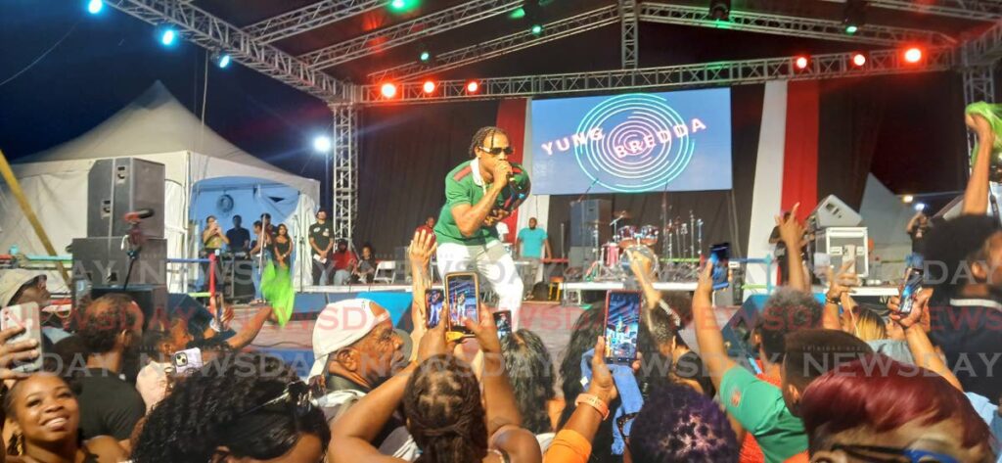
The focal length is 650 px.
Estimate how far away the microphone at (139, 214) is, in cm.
445.5
